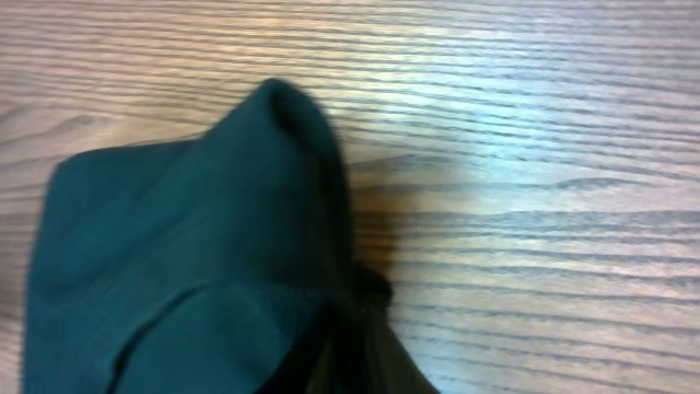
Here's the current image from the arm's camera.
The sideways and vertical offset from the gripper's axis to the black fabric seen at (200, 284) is 2.8 inches to the left and 1.5 inches down.
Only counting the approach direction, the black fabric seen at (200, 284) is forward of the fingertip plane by 2.6 inches.
